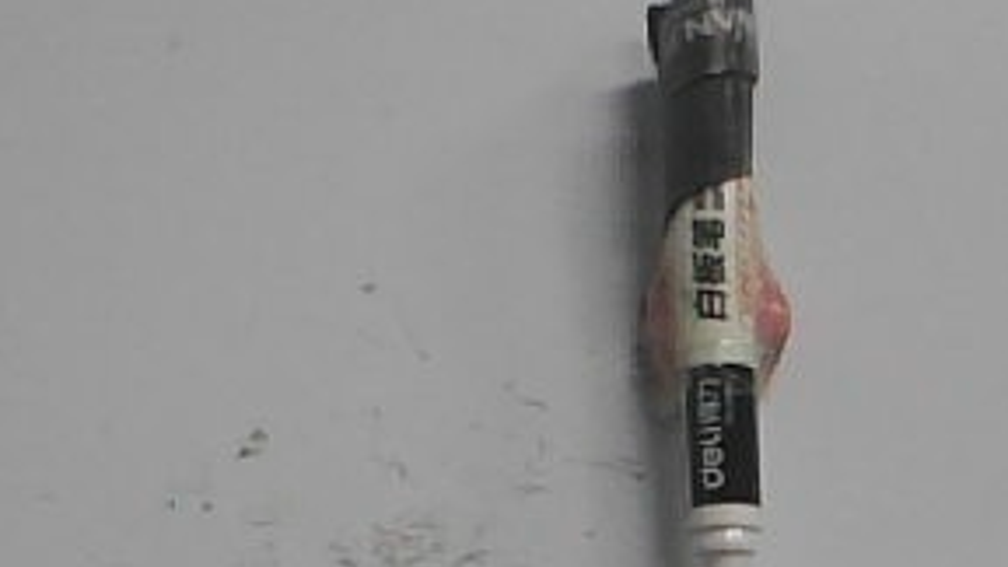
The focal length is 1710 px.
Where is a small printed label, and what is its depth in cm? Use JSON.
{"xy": [722, 390], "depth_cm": 33.1}
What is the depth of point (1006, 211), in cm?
36.5
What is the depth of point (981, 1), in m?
0.373
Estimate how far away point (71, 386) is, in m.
0.354
